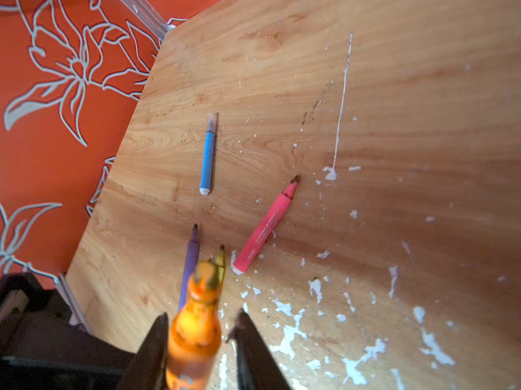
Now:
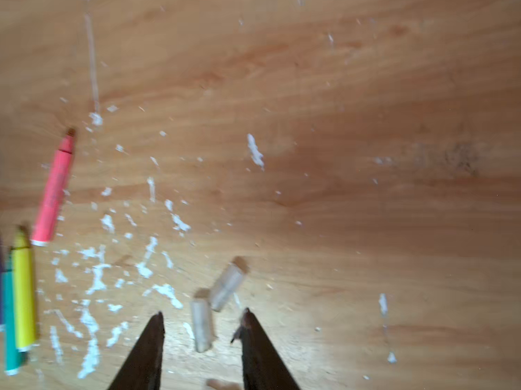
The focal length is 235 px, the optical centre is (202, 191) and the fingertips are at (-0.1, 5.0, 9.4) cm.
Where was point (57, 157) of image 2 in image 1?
[277, 198]
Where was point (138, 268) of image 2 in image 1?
[345, 364]
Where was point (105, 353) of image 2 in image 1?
out of view
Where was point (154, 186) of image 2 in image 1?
[396, 277]
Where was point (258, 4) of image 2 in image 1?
out of view
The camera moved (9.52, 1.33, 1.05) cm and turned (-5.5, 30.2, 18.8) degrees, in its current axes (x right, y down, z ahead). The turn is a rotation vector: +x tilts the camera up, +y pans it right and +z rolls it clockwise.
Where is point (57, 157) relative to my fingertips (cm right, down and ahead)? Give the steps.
Match in image 1: (277, 198)
Lens distortion: small
Without the rotation = (277, 198) rotated by (5.5, -30.2, -18.8) degrees = (147, 172)
Disparity in x = 147 - 57 = 90 px
Pixels from centre = 147 - 202 = -55 px
Depth = (focal length * move right - pixels from centre * move ahead) / disparity = (235 * 9.52 - (-55) * 1.05) / 90 = (2237.2 - (-57.75)) / 90 = 2294.95 / 90 = 25.5 cm
Right of the camera ≈ -15.8 cm
Down from the camera ≈ -3.5 cm
Offset = (right, down, depth) - fingertips = (-15.8, -3.5, 25.5) - (-0.1, 5.0, 9.4) = (-15.7, -8.5, 16.1) cm
If I closed now, would that point be between the fingertips? no
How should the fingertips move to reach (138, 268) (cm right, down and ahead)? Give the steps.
Match in image 1: (345, 364)
Lens distortion: small
Without the rotation = (345, 364) rotated by (5.5, -30.2, -18.8) degrees = (238, 280)
Disparity in x = 238 - 138 = 100 px
Pixels from centre = 238 - 202 = 36 px
Depth = (focal length * move right - pixels from centre * move ahead) / disparity = (235 * 9.52 - 36 * 1.05) / 100 = (2237.2 - 37.8) / 100 = 2199.4 / 100 = 22.0 cm
Right of the camera ≈ -6.1 cm
Down from the camera ≈ 6.7 cm
Offset = (right, down, depth) - fingertips = (-6.1, 6.7, 22.0) - (-0.1, 5.0, 9.4) = (-6.0, 1.7, 12.6) cm
If I closed now, would that point be between the fingertips? no
